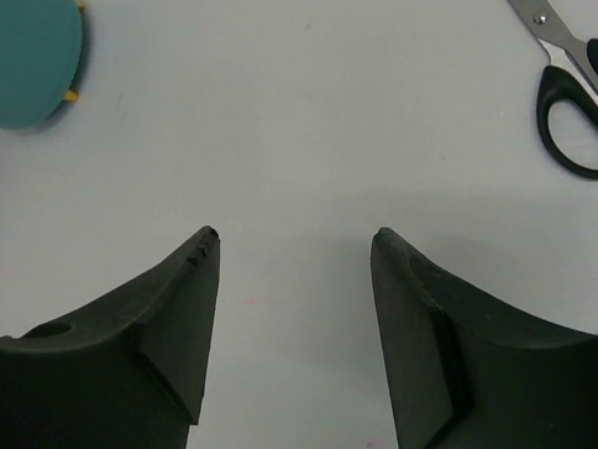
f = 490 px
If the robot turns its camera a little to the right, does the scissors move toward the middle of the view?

yes

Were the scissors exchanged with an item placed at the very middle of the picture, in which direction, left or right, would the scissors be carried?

left

